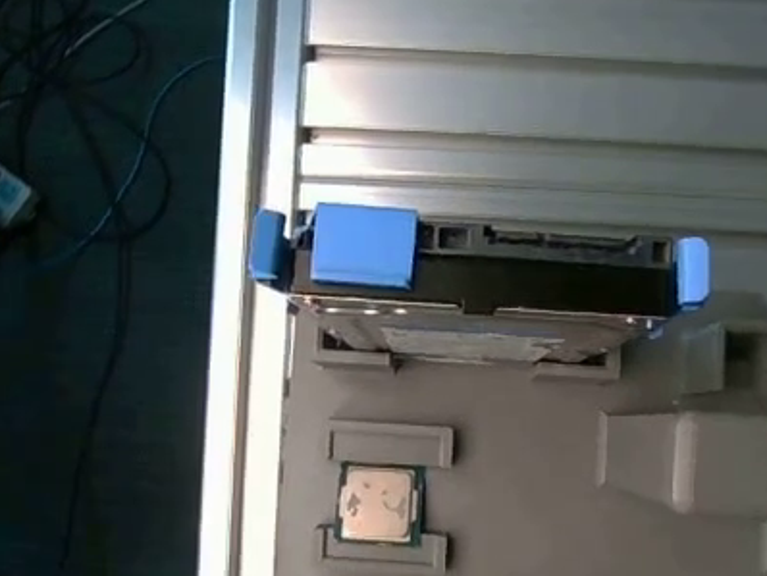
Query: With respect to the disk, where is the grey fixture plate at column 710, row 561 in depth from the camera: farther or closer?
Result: farther
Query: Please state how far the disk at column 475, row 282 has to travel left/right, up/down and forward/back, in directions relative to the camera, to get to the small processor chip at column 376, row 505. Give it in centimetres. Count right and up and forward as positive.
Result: [-4.0, -8.1, 13.4]
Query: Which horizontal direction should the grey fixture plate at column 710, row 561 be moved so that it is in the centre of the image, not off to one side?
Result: left
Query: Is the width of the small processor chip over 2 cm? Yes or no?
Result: yes
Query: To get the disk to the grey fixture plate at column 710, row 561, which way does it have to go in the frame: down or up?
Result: down
